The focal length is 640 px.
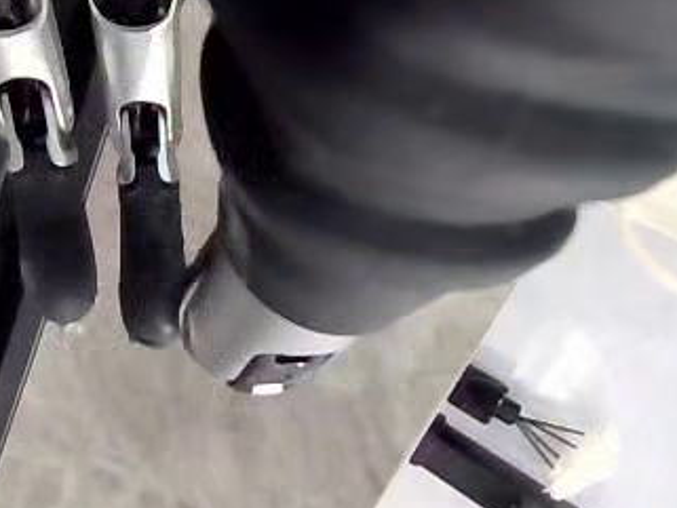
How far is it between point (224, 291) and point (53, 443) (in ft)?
0.613

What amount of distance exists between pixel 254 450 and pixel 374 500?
0.041 m

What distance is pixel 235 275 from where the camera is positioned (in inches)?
3.35

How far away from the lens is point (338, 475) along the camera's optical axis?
0.202 m

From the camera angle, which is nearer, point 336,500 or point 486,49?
point 486,49

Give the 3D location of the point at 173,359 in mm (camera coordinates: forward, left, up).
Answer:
(212, 56, -36)

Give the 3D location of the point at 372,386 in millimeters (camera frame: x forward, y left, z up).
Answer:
(195, -10, -40)

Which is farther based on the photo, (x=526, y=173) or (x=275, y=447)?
(x=275, y=447)

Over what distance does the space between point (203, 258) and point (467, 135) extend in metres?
0.055

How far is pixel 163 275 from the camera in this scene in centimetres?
11.8

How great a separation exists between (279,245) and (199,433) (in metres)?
0.161

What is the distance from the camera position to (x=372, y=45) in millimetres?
50

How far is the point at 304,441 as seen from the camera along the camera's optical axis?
8.04 inches

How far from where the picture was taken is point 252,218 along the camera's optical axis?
7.2 centimetres

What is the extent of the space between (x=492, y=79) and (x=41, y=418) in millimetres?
238

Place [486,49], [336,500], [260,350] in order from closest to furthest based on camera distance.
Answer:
[486,49], [260,350], [336,500]

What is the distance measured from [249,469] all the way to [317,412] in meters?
0.034

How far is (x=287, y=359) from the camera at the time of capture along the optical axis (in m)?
0.094

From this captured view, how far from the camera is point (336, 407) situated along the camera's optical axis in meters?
0.199

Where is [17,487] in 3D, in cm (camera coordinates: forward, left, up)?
(24.6, 13.0, -9.6)

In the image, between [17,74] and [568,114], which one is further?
[17,74]

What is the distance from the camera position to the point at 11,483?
246 mm

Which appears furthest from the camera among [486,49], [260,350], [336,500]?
[336,500]
